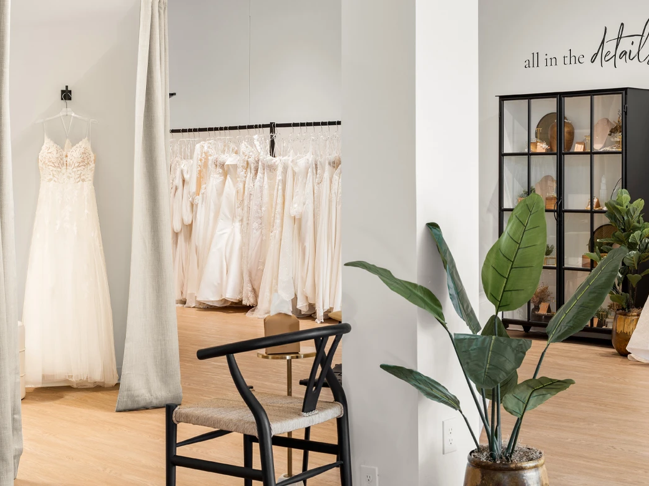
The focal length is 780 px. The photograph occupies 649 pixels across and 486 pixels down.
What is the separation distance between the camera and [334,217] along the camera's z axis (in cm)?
727

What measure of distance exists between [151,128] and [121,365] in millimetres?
1644

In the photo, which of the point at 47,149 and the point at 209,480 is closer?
the point at 209,480

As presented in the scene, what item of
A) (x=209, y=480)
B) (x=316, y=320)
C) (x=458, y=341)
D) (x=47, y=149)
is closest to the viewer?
(x=458, y=341)

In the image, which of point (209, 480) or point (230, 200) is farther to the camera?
point (230, 200)

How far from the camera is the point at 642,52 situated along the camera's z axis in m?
6.62

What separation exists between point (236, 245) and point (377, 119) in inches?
219

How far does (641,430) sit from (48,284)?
11.6 feet

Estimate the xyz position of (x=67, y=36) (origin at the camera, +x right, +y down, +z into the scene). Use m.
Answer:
(-1.68, -1.35, 5.09)

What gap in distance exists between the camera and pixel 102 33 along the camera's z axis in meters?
5.10

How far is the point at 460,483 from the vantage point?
2841 mm

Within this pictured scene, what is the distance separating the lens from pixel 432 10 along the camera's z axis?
2706 millimetres

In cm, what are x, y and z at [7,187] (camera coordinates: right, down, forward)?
(-124, -22, 306)

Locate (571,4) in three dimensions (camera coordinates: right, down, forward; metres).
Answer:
(2.22, -2.15, 7.02)

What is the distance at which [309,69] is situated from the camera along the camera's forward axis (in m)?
8.16

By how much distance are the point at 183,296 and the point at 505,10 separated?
4539 mm

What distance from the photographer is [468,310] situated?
102 inches

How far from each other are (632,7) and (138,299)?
4.88 meters

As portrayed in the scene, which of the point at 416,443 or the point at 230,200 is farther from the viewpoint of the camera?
the point at 230,200

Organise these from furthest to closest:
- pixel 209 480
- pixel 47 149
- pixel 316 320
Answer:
pixel 316 320 → pixel 47 149 → pixel 209 480

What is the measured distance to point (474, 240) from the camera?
9.62 ft

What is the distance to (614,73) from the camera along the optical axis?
6773mm

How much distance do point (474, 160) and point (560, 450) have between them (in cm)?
155
